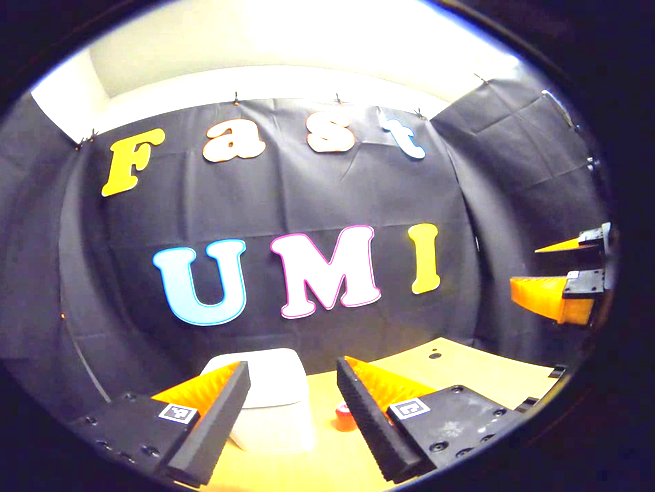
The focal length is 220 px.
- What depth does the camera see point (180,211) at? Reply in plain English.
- The camera is separated from point (180,211) by 625 mm.
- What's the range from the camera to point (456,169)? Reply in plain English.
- Point (456,169) is at a depth of 976 mm.
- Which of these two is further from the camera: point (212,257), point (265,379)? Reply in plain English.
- Checking point (212,257) against point (265,379), the farther from the camera turns out to be point (212,257).
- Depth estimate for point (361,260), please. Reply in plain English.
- The distance from the camera to point (361,260) is 779 mm.
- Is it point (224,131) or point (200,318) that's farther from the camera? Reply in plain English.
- Of point (224,131) and point (200,318), the one farther from the camera is point (224,131).
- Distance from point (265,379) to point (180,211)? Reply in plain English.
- Point (180,211) and point (265,379) are 659 mm apart.
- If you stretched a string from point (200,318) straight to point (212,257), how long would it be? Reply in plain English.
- The estimated distance from point (212,257) to point (200,318) is 247 mm.
